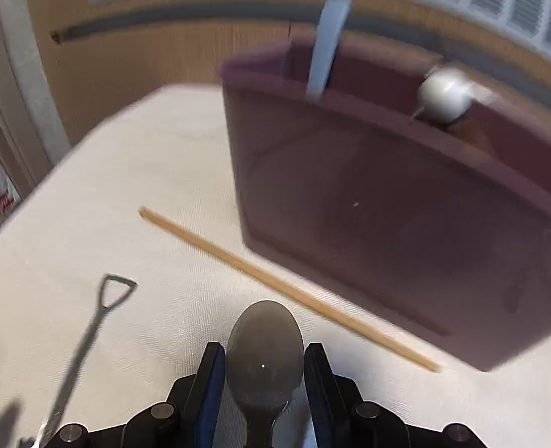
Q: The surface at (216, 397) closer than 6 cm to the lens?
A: No.
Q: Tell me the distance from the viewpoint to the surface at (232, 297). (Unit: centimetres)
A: About 15.8 cm.
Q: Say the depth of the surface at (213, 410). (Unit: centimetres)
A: About 8.0 cm.
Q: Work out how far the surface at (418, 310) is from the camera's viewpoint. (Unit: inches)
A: About 5.2 in.
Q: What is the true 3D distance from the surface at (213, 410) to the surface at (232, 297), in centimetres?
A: About 8.1 cm.
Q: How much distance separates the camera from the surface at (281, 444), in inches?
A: About 4.2 in.
